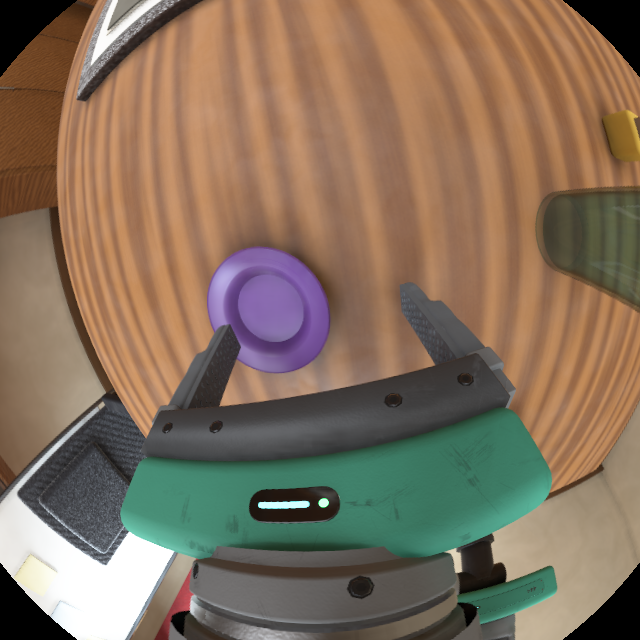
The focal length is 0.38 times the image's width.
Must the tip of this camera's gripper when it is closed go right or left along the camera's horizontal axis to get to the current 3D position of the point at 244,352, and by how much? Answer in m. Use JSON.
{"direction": "left", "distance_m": 0.059}

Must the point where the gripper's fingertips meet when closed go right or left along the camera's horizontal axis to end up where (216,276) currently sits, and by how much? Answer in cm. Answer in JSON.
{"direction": "left", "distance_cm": 7.5}

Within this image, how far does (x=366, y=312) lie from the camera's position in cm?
17.6

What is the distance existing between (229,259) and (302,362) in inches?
3.70

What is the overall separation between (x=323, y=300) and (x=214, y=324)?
94 millimetres

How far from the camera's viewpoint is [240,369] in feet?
0.726

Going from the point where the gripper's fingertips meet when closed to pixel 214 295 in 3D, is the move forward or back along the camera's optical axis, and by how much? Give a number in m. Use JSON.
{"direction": "forward", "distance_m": 0.024}

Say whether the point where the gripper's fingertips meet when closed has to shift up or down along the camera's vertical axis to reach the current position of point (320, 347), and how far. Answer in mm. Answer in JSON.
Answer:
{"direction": "down", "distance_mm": 21}

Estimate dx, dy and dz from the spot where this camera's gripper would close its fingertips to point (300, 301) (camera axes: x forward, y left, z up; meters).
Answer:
(0.025, 0.011, 0.012)

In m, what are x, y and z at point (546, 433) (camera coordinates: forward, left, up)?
(0.183, -0.284, -0.142)

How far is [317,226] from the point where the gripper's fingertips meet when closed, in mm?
64

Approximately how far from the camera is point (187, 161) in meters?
0.154

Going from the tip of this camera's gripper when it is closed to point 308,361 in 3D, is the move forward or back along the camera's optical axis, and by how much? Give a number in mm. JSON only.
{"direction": "forward", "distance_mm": 27}

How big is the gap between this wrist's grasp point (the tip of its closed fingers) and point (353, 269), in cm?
4.5

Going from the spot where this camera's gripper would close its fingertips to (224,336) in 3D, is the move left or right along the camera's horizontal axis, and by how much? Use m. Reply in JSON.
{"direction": "left", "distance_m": 0.056}

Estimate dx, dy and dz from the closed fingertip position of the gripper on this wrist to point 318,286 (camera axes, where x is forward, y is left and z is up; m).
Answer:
(0.004, -0.002, 0.020)

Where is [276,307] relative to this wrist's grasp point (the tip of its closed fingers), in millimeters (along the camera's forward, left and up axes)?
(30, 30, 8)

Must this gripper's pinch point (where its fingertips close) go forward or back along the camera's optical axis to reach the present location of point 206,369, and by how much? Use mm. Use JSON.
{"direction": "back", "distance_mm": 40}

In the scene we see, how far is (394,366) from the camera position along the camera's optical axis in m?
0.188

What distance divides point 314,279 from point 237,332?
0.267 ft
